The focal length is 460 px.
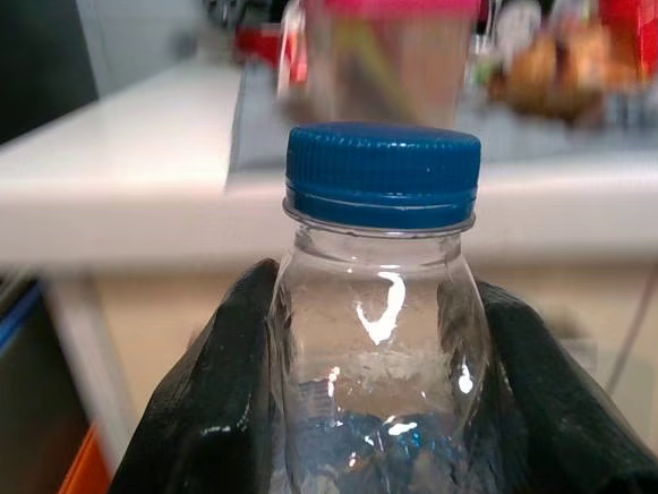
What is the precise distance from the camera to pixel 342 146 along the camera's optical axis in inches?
2.62

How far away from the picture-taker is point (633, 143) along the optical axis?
21.5cm

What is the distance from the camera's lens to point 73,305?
0.668ft

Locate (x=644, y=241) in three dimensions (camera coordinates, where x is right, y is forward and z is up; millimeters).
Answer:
(135, 196, 2)

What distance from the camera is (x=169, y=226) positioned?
18.5 cm

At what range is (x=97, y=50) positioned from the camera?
2.152 ft

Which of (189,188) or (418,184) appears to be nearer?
(418,184)

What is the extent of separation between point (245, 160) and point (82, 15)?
583 millimetres

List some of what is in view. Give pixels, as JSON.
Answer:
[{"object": "bottle", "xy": [381, 349]}]

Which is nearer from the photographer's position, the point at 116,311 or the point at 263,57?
the point at 116,311

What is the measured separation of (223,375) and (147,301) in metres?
0.156

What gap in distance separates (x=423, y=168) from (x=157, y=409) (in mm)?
50

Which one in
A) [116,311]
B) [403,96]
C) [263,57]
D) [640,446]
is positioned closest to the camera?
[640,446]

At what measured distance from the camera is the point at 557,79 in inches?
9.14

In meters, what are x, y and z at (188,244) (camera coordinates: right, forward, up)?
(-0.057, 0.189, 0.001)

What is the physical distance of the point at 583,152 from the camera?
0.219 m

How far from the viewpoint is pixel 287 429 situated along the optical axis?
79mm
